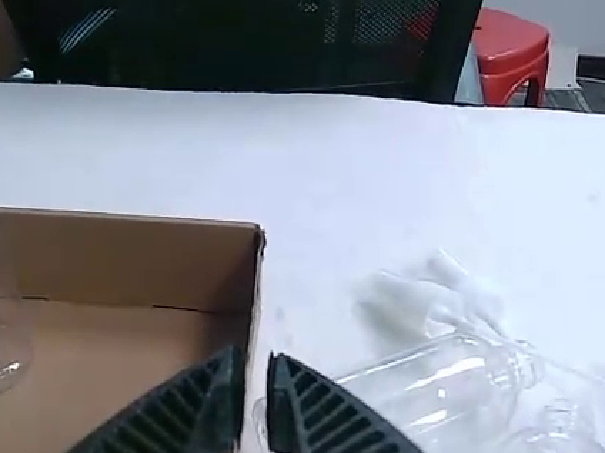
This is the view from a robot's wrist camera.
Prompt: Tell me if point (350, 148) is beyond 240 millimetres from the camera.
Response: Yes

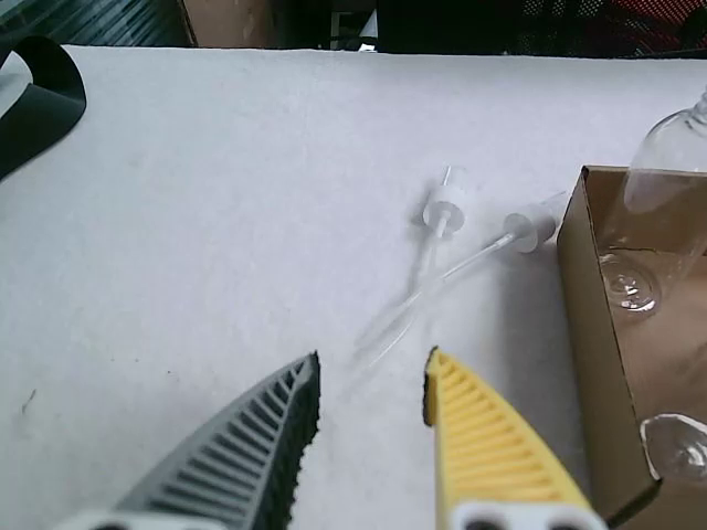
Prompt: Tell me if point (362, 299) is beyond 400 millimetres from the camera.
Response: No

